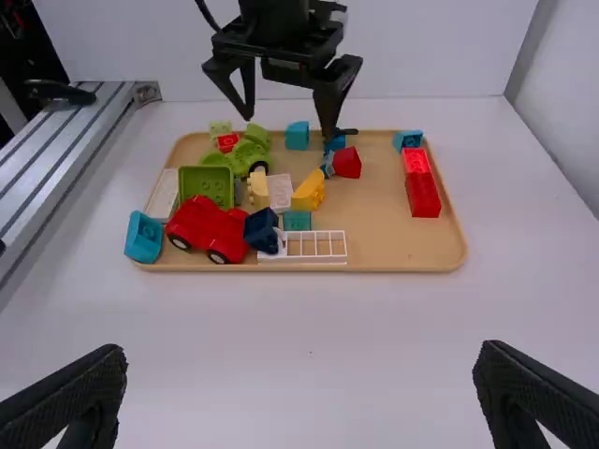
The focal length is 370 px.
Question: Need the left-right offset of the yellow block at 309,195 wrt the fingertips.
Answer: Right by 0.8 centimetres

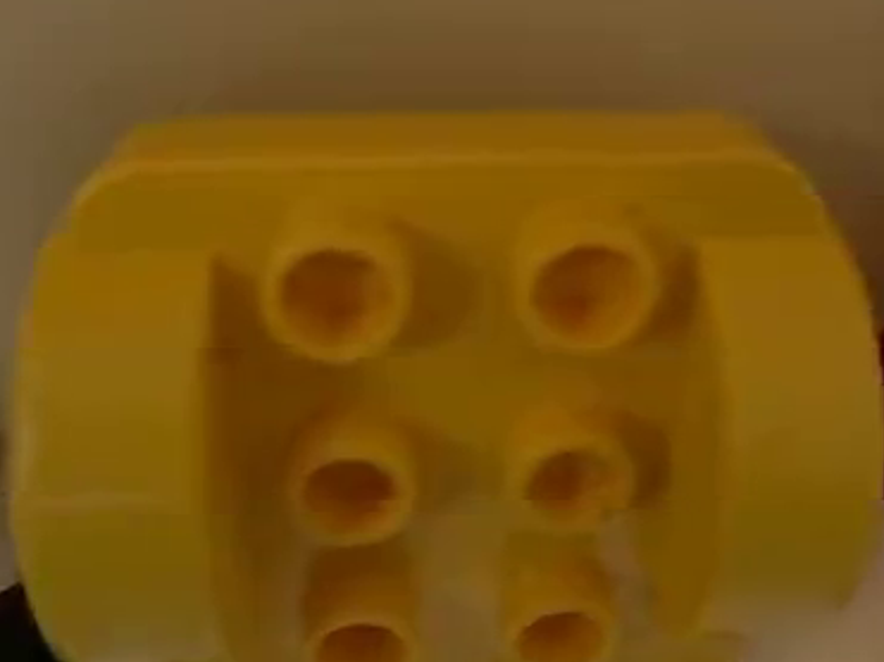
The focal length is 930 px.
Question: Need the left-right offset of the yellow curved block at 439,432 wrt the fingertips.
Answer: Left by 0.6 centimetres

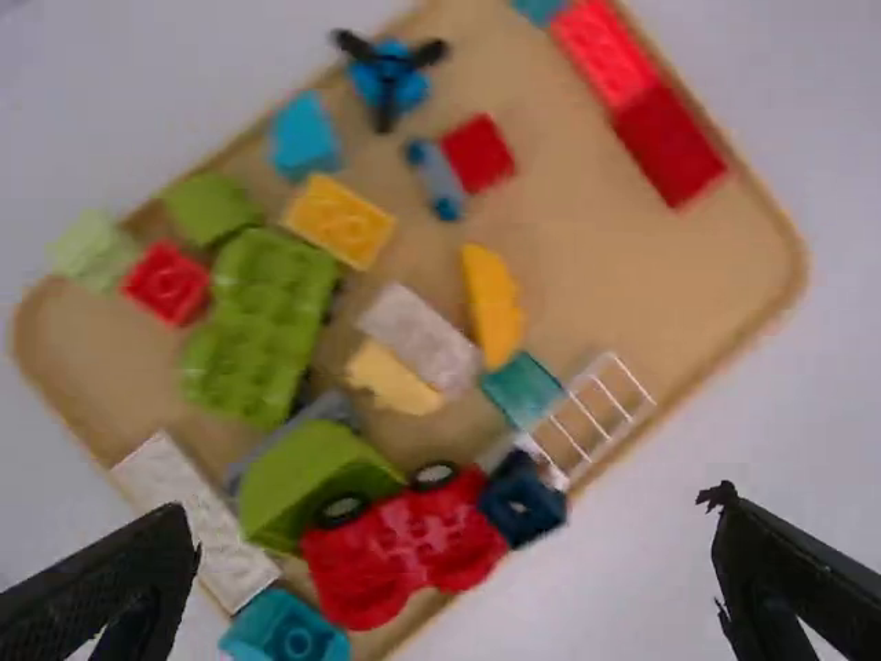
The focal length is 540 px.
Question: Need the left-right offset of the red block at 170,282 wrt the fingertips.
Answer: Left by 14.2 centimetres

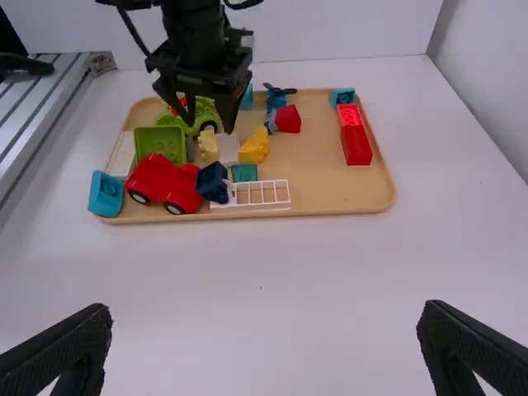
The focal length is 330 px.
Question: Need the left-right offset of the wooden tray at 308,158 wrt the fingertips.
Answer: Right by 5.9 centimetres

